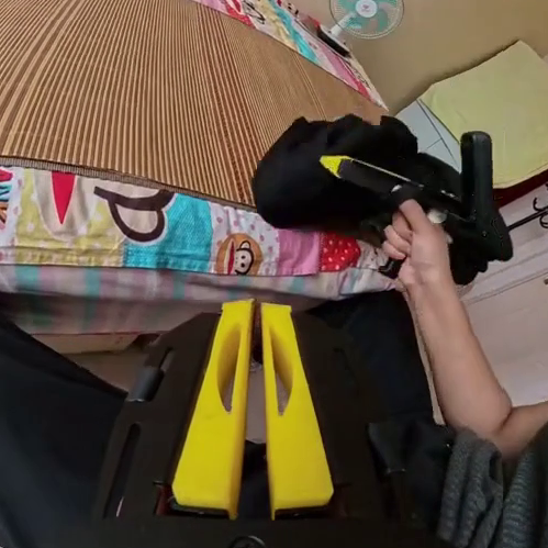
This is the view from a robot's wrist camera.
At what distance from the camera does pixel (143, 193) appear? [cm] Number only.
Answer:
35.2
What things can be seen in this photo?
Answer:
A bed with a striped brown mat, colourful patterned bedding, a fan, a bunched black cloth, a yellow cloth, a person's arm, and black-and-yellow grippers.
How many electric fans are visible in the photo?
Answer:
There is one electric fan.
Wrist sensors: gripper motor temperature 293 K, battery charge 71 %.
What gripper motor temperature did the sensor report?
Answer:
The gripper motor temperature was 293 K.
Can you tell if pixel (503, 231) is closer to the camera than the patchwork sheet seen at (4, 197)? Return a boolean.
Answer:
False
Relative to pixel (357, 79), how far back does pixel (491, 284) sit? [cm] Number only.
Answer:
71.3
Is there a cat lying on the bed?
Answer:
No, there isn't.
